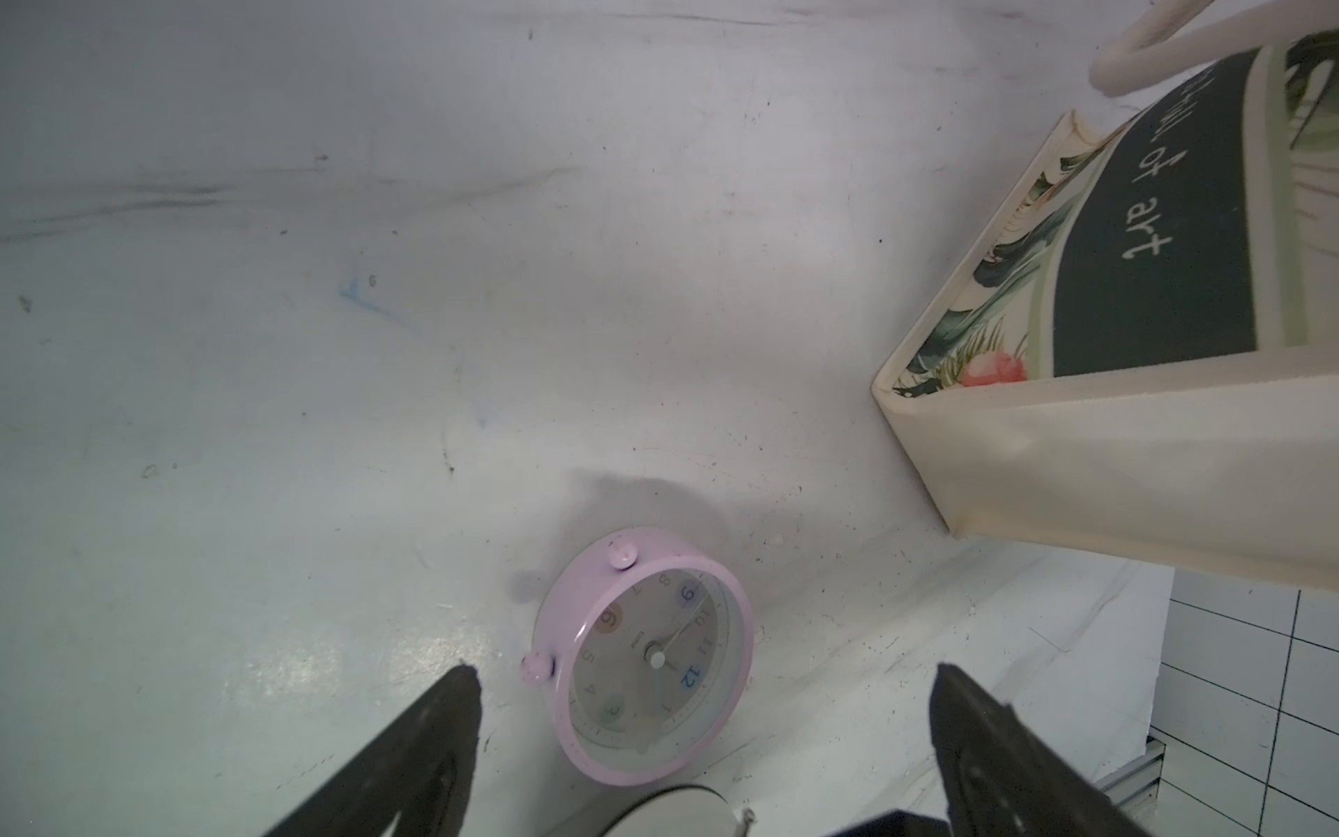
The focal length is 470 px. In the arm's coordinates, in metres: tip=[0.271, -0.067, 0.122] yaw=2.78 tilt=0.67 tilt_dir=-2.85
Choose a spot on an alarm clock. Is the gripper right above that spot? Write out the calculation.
Alarm clock: at (639, 658)
Where the gripper would land: (548, 537)
Offset right in the picture: about 0.028 m
Offset up in the picture: about -0.045 m
Picture right, in the arm's axes = (cos(yaw), sin(yaw)) = (cos(2.78), sin(2.78)) = (-0.935, 0.354)
Picture up, in the arm's axes = (-sin(yaw), cos(yaw)) = (-0.354, -0.935)
Move = offset right * picture right + offset up * picture up = 0.028 * (-0.935, 0.354) + (-0.045) * (-0.354, -0.935) = (-0.010, 0.052) m
Goal = tip + move = (0.271, -0.067) + (-0.010, 0.052) = (0.261, -0.015) m
Length of the move = sqrt((-0.010)^2 + 0.052^2) = 0.053 m
Lined up (within 0.02 m)? 0.053 >= 0.02, so no
